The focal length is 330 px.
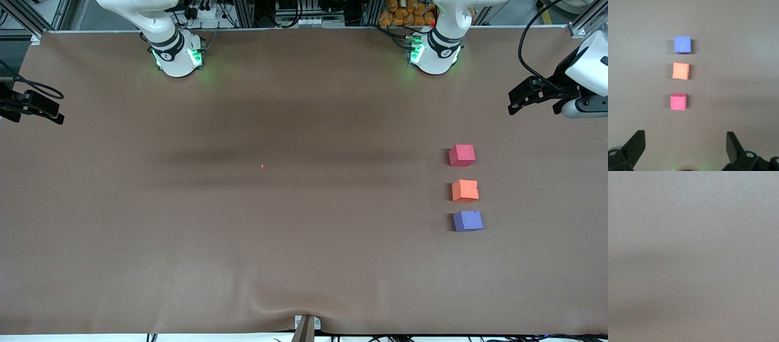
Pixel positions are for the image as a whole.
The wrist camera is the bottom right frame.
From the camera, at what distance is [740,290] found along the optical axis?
24.56 inches

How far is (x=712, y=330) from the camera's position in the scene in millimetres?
635

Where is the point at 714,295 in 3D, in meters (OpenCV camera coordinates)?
(0.040, 0.073, 0.625)

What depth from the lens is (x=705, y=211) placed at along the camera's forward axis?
0.601 m

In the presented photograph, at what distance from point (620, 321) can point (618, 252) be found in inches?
5.27

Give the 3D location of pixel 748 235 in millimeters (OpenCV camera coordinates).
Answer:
(100, -37, 608)

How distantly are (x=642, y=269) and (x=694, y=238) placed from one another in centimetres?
11.1

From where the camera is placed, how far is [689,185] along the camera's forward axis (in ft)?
1.945

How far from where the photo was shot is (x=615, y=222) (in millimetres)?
602

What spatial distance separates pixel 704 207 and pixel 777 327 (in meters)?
0.267

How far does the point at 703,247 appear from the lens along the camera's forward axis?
61.1 centimetres

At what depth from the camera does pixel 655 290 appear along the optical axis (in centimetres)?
62.3

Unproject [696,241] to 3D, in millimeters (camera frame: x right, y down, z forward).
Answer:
(5, -26, 609)

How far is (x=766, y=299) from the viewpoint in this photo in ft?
2.056

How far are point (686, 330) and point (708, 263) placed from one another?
137 millimetres

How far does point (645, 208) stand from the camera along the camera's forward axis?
599 mm
